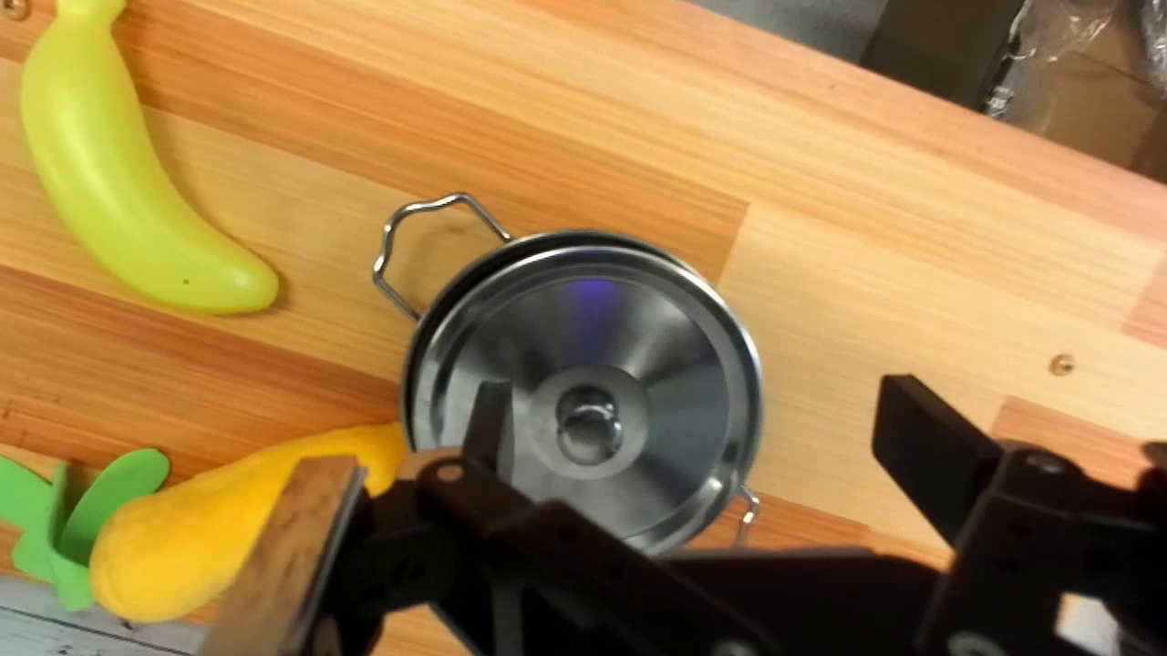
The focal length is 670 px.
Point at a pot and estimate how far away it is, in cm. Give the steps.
Location: (581, 317)
Edges: (373, 276), (758, 447)
Size in pixels = √((758 − 373)² + (447 − 276)²) = 421 px
Physical size ≈ 13.1 cm
Depth = focal length × physical size / size in pixels = 670 × 13.1 / 421 = 20.8 cm
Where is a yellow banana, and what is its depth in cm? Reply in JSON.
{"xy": [119, 203], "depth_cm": 17.9}
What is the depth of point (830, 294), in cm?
21.7
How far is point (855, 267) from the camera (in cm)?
21.5
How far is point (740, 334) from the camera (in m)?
0.196
